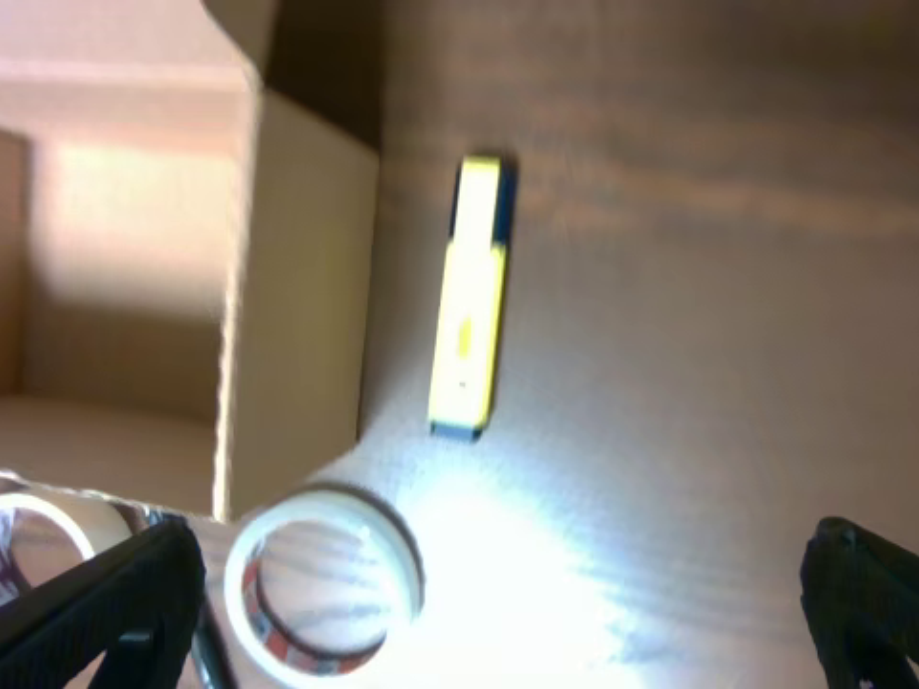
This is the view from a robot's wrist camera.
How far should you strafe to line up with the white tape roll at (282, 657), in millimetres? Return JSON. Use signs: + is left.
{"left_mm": 106}
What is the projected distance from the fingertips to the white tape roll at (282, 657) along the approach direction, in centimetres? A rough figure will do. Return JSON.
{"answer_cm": 14}
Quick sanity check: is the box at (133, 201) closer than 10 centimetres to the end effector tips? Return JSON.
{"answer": false}
